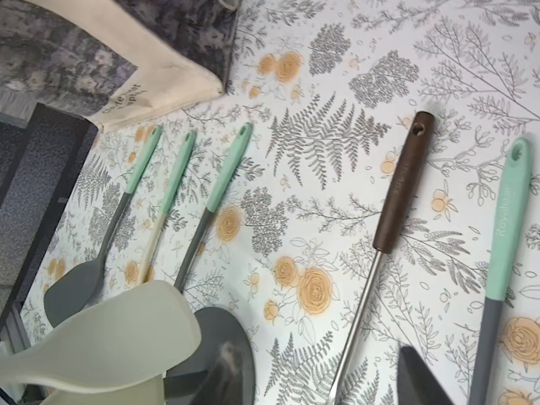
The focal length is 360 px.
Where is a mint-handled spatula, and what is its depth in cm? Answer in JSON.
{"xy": [513, 192], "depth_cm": 26.4}
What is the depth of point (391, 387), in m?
0.282
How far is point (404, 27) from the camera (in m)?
0.364
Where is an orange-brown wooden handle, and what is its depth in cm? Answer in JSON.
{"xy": [421, 129], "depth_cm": 31.2}
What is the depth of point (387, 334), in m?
0.295
